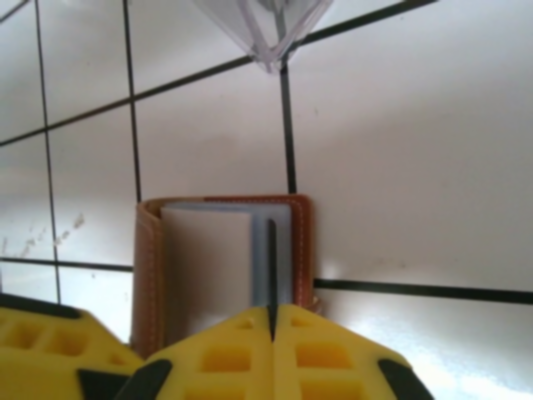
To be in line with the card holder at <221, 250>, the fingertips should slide 20 mm to the left.
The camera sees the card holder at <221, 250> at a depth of 129 mm.
